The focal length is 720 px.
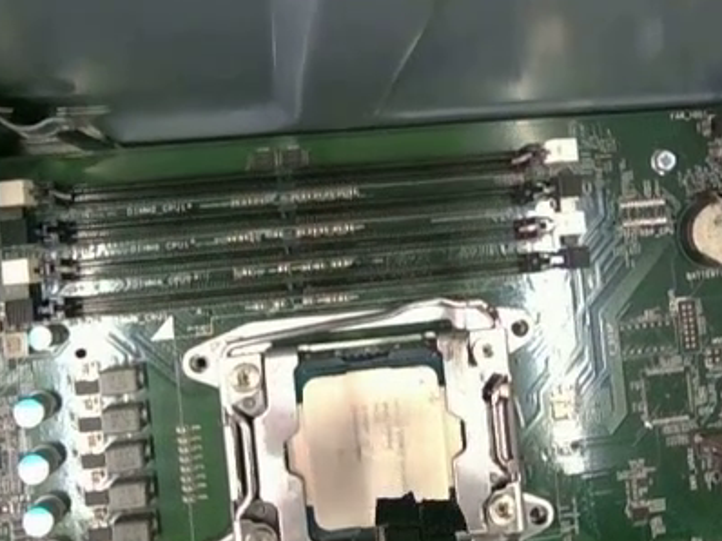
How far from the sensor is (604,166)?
22.2 centimetres

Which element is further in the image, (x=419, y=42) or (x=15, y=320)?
(x=15, y=320)

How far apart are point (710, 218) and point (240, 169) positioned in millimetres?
145

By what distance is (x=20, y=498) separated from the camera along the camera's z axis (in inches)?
7.93

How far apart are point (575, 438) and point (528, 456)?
0.052 feet

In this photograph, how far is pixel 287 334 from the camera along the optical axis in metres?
0.206

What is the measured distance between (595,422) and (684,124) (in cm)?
9.9

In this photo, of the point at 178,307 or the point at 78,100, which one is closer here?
the point at 78,100

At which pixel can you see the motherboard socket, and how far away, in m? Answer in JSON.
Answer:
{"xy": [251, 445], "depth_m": 0.203}

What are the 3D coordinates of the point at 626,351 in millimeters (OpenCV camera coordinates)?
(83, 25, 222)

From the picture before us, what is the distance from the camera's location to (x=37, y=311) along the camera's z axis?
18.6cm

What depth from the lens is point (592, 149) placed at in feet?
0.729

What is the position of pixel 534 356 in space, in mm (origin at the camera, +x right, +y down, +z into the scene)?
(53, 26, 218)

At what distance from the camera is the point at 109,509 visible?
20.2 cm

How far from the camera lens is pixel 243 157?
209 mm

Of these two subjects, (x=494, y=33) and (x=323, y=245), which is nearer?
(x=494, y=33)

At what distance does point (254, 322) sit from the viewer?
0.686 ft
